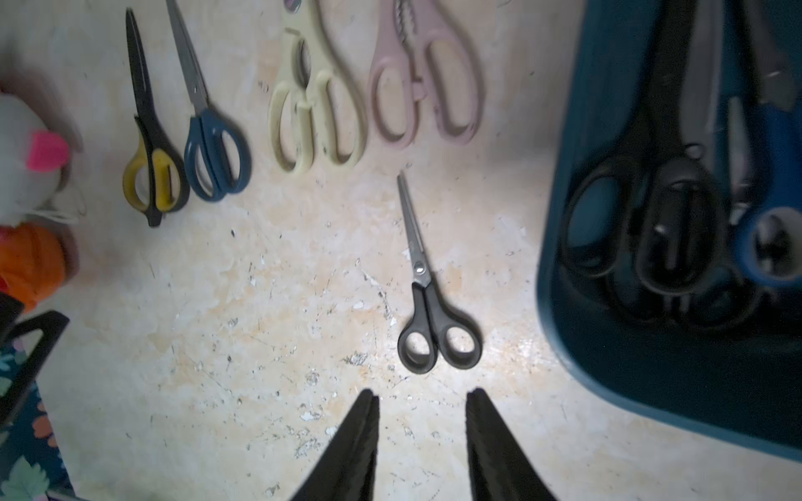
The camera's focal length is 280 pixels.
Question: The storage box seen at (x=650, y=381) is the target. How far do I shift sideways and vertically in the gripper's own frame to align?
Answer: Right 11.0 centimetres; down 2.0 centimetres

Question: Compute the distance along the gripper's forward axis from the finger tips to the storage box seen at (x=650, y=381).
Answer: 2.7 centimetres

